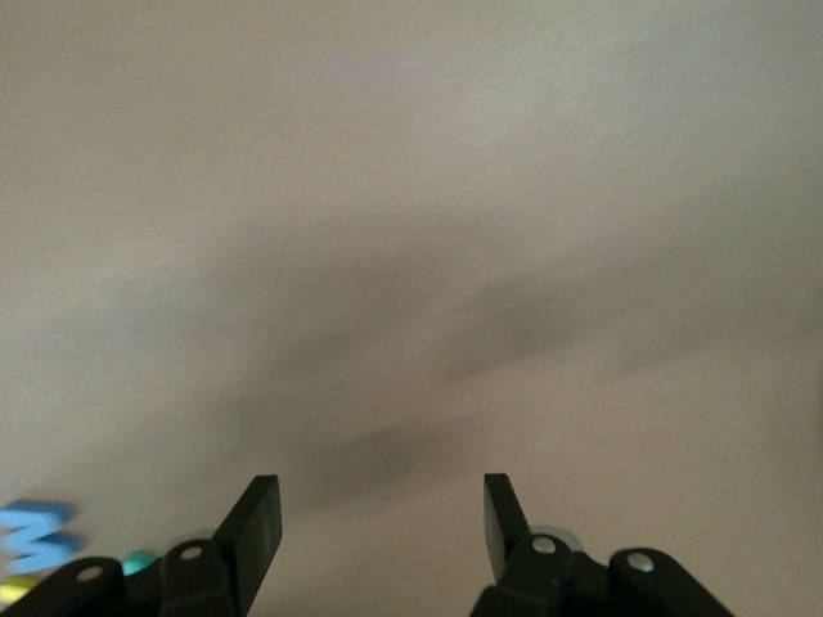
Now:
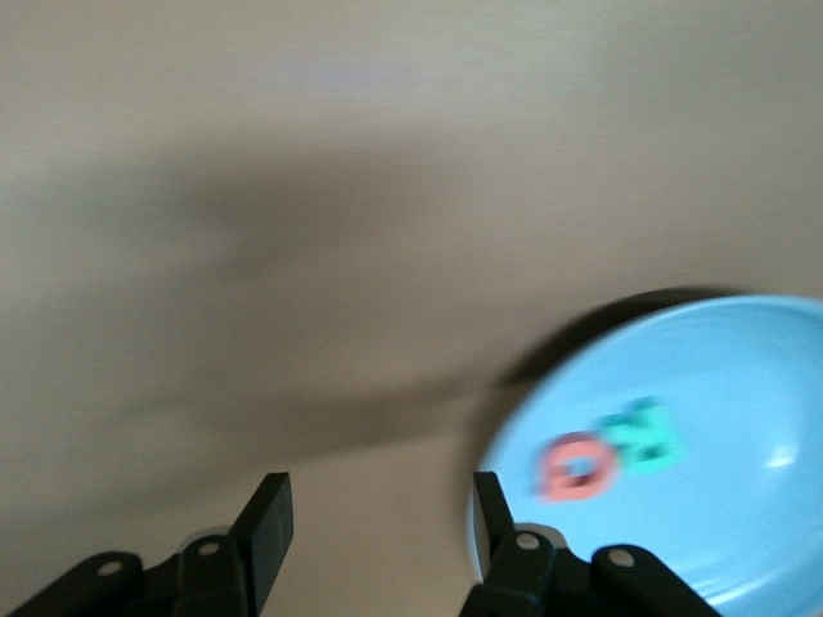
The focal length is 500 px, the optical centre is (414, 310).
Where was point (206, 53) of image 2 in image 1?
[580, 34]
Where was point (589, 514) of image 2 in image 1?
out of view
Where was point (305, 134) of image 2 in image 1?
[668, 86]
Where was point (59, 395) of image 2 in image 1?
[448, 371]
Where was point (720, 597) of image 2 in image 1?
out of view
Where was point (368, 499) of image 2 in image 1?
[736, 438]
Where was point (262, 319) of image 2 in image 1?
[632, 267]
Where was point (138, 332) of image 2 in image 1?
[519, 298]
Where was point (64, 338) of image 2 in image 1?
[455, 315]
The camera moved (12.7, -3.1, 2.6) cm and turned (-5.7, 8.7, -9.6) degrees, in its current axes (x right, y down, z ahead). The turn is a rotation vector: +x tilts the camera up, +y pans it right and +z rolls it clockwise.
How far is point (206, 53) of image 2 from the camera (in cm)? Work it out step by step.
Same point in image 1: (580, 34)
Lens distortion: small
With the camera's turn undone = (580, 34) rotated by (5.7, -8.7, 9.6) degrees = (554, 7)
Disparity in x = 554 - 206 = 348 px
Pixels from centre = 554 - 414 = 140 px
Depth = (focal length * move right - pixels from centre * move ahead) / disparity = (500 * 12.7 - 140 * 2.6) / 348 = (6350 - 364) / 348 = 5986 / 348 = 17.2 cm
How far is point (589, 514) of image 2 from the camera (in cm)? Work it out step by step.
Same point in image 1: out of view, so can't triangulate
Depth by eye ~ 24.0 cm
